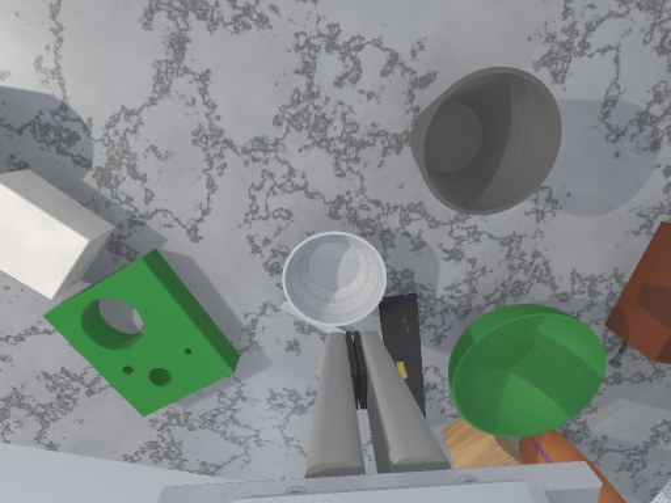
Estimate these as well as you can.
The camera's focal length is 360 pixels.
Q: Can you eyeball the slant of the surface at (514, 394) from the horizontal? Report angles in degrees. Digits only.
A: 50
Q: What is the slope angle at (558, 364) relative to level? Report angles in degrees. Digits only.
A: 51
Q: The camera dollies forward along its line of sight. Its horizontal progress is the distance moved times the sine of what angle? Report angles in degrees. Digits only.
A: 21
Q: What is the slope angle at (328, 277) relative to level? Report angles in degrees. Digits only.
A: 0
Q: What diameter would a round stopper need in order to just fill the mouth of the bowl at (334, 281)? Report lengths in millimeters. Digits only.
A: 76
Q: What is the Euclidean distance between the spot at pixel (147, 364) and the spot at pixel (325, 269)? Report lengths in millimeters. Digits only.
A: 176
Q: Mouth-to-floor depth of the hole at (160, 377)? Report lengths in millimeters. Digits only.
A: 10
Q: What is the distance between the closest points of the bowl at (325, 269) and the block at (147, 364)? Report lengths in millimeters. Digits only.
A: 84
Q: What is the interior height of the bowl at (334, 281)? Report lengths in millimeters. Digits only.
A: 30
